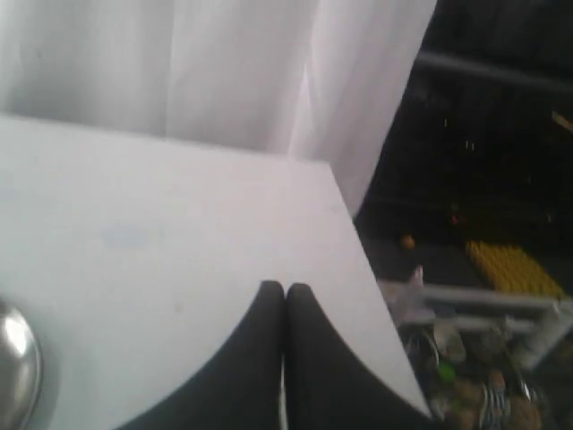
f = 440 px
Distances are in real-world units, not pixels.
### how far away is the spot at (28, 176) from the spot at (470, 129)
Just about 7.9 feet.

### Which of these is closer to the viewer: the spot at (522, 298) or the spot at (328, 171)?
It looks like the spot at (328, 171) is nearer.

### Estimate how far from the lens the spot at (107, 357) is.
Roughly 1.3 feet.

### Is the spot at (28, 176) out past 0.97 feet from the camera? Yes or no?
yes

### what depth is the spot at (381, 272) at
Around 6.1 feet.

